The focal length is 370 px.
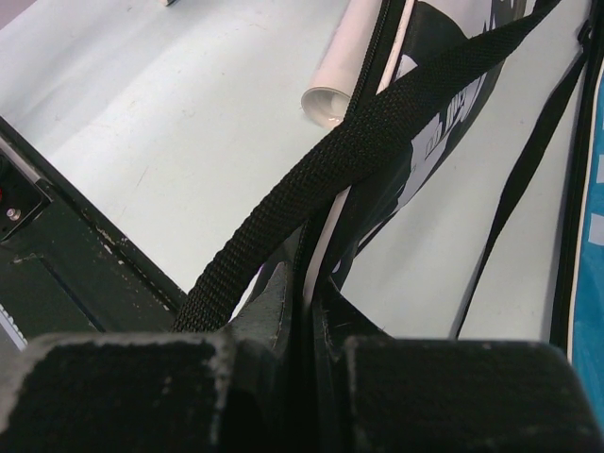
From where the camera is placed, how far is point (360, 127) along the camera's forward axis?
0.132 meters

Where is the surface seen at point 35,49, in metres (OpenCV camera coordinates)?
(-0.412, -0.273, 0.555)

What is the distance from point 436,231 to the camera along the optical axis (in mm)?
350

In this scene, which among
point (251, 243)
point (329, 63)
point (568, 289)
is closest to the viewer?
point (251, 243)

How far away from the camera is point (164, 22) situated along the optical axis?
52.4 centimetres

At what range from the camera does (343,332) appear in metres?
0.080

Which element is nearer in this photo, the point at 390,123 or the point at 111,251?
the point at 390,123

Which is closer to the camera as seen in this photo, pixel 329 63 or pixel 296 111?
pixel 329 63

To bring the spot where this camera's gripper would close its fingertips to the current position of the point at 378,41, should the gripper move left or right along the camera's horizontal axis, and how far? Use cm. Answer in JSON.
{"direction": "right", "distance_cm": 3.1}

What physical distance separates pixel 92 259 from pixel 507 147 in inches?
17.74

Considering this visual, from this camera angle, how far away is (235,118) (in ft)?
1.446

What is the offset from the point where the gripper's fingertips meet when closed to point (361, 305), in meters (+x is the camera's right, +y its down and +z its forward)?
(0.052, 0.053, 0.188)

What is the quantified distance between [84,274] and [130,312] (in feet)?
0.249

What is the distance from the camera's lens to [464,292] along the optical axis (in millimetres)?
325

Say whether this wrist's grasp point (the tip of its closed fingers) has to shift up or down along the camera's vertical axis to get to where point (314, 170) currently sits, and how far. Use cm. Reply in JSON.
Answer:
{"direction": "up", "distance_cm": 3.7}

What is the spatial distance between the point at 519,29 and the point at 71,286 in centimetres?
44.1

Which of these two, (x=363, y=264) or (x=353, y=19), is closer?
(x=363, y=264)

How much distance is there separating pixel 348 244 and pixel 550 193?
295 mm

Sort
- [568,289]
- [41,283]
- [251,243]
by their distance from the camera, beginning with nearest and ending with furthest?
1. [251,243]
2. [568,289]
3. [41,283]

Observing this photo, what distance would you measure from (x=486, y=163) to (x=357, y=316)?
1.092 feet

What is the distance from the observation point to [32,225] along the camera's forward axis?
16.92 inches

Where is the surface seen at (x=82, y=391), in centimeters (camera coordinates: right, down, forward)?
(-1.9, 1.4, 3.2)

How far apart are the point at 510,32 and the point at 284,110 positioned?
0.987 ft

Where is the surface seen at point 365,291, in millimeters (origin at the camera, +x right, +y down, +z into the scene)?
(55, 57, 342)

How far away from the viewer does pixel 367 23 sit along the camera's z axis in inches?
15.03

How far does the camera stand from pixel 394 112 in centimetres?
13.6

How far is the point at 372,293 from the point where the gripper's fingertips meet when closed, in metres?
0.204
